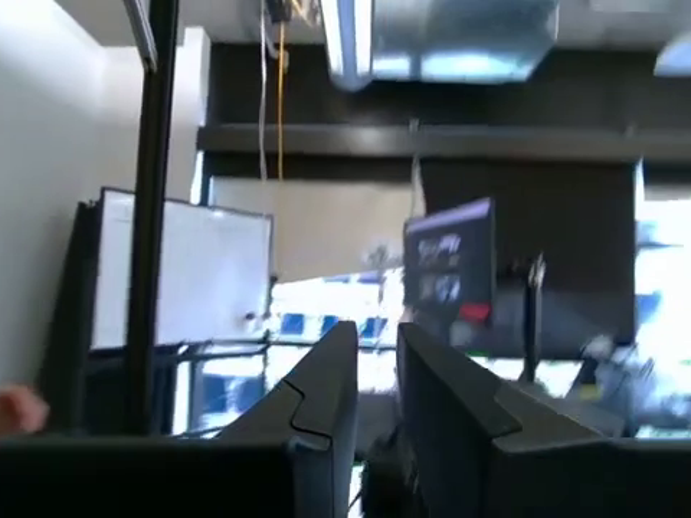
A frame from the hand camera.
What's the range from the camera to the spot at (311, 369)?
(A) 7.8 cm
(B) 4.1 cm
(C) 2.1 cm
A
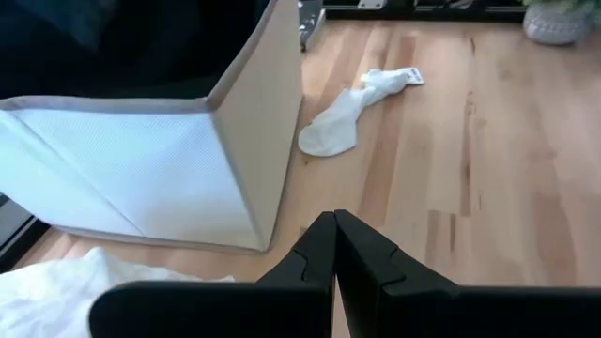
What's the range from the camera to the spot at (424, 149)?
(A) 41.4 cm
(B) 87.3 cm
A
